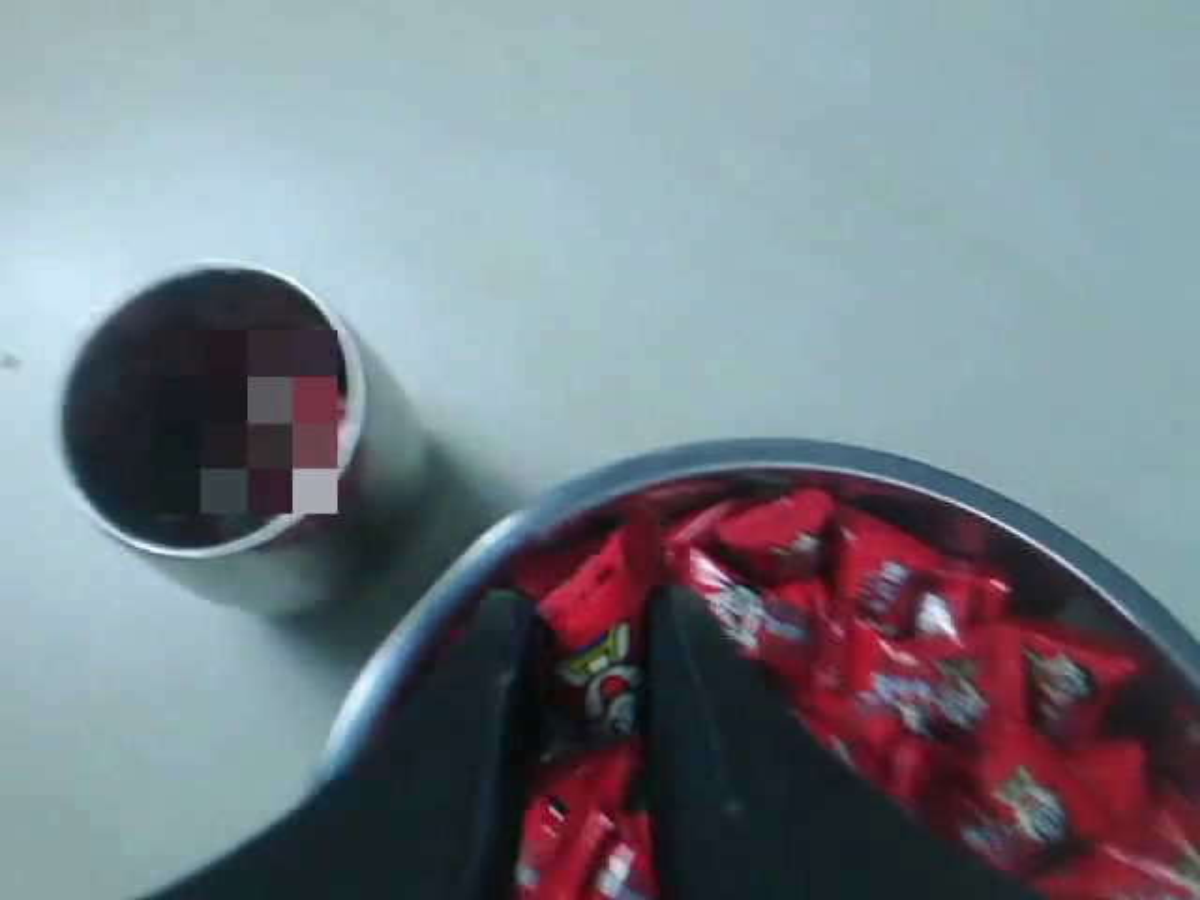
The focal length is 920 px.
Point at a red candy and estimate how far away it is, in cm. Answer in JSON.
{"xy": [773, 539], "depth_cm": 23.2}
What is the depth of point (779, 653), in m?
0.224
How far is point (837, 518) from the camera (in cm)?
23.8
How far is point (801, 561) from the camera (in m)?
0.235
